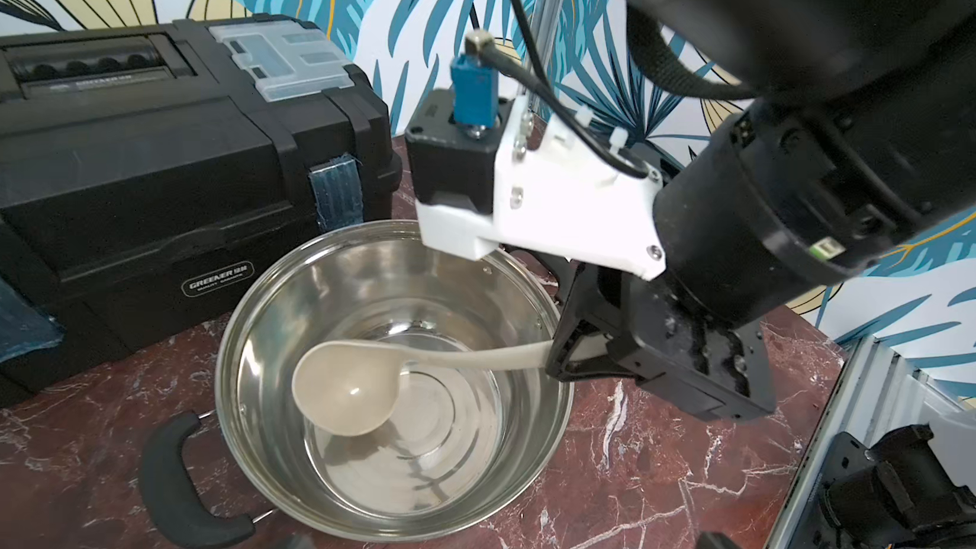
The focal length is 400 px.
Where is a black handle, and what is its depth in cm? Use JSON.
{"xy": [186, 522], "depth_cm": 21.1}
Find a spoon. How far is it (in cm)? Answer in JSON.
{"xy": [347, 373], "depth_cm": 33.8}
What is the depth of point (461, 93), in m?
0.121
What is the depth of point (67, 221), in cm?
27.1
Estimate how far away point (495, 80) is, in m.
0.119
